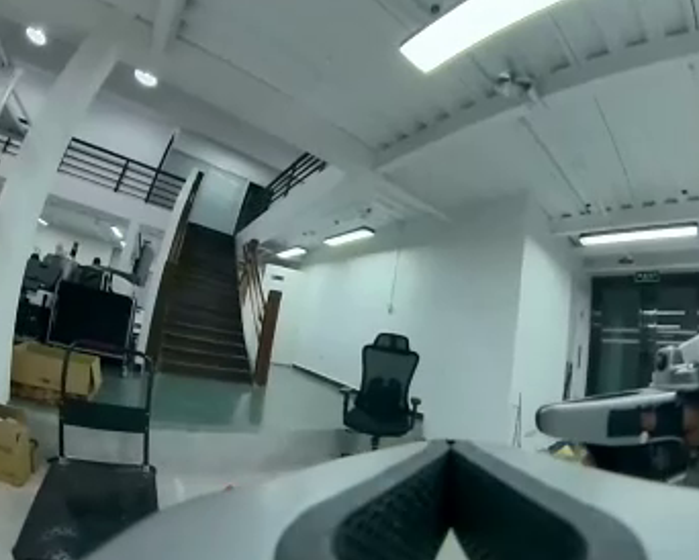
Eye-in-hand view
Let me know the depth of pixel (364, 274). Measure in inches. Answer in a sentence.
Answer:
Looking through the camera, pixel (364, 274) is about 192 inches away.
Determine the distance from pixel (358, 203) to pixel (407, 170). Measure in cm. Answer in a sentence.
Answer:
The straight-line distance between pixel (358, 203) and pixel (407, 170) is 129 centimetres.
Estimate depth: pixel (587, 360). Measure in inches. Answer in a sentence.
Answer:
Looking through the camera, pixel (587, 360) is about 149 inches away.
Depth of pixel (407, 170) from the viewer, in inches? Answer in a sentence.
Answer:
The camera sees pixel (407, 170) at a depth of 119 inches.
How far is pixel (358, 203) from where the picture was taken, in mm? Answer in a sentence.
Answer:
The camera is separated from pixel (358, 203) by 4235 millimetres.
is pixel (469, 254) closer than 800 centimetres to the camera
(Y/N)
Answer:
Y
